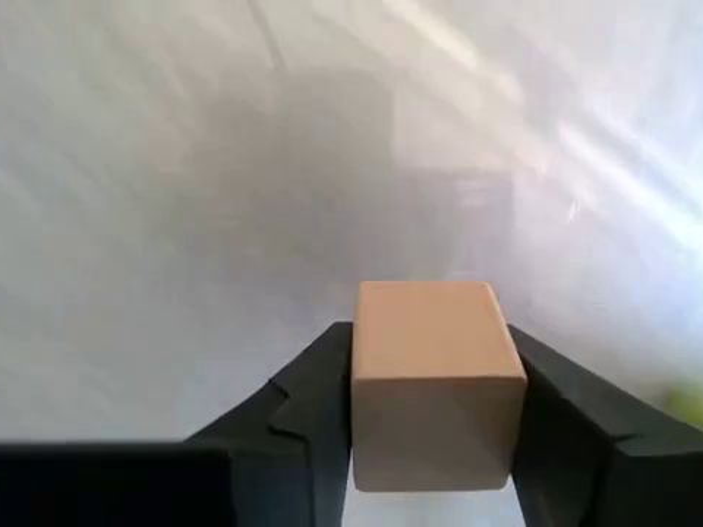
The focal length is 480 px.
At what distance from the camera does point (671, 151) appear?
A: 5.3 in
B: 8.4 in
A
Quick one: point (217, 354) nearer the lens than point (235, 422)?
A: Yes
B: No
B
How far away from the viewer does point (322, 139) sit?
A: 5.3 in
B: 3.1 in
A
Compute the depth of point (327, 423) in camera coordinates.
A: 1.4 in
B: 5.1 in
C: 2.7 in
C
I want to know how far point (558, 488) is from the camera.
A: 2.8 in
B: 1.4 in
A
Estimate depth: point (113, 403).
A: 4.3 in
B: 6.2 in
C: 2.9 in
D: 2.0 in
B
